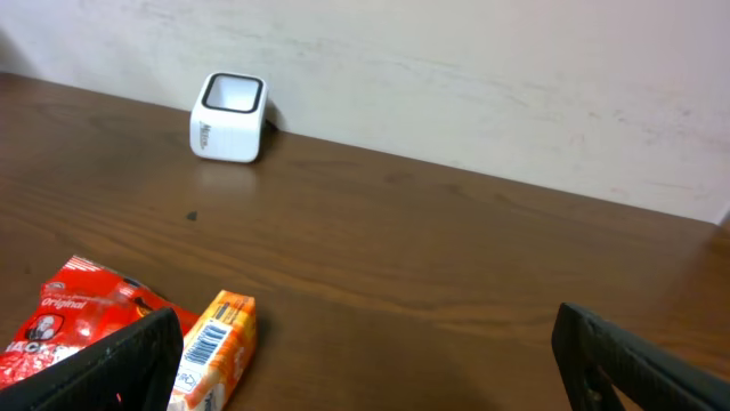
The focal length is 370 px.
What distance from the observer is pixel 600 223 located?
51.9 cm

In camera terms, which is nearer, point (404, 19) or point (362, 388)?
point (362, 388)

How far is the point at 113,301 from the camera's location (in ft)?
0.77

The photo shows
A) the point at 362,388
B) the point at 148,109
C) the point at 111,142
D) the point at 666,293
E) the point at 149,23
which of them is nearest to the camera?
the point at 362,388

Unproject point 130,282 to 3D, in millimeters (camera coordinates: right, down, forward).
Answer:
(-163, 56, 260)

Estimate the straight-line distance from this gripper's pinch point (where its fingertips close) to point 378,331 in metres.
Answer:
0.21

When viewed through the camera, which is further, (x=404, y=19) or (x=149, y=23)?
(x=149, y=23)

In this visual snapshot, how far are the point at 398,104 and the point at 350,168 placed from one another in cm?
12.6

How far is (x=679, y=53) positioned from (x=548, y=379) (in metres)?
0.48

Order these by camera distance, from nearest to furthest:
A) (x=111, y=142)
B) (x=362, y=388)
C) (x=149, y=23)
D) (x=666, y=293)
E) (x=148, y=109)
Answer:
1. (x=362, y=388)
2. (x=666, y=293)
3. (x=111, y=142)
4. (x=149, y=23)
5. (x=148, y=109)

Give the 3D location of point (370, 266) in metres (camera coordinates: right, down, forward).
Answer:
(0.008, 0.061, 0.360)

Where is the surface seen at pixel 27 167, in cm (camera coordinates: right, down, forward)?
(-37.2, -4.1, 40.8)

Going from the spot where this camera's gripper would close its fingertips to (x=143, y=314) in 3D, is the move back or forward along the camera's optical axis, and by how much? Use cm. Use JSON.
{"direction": "forward", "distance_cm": 13.9}

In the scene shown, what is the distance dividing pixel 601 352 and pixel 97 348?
0.333 feet

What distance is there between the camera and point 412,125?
0.57m

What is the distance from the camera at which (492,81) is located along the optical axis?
0.53 m

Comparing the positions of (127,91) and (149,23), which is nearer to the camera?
(149,23)

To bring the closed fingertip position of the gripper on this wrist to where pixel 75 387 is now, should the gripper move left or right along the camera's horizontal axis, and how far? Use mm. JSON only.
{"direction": "left", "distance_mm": 47}

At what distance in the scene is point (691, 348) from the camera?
338 millimetres

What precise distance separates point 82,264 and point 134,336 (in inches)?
9.34

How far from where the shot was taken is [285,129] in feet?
1.99

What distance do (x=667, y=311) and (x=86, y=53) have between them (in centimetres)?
86.2

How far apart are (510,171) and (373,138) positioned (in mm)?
226

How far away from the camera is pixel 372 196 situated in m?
0.47

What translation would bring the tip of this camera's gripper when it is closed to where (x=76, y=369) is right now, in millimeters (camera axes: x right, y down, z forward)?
(-48, -7, -32)

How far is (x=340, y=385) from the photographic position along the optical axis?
0.25m

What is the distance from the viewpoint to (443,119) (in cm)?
56.4
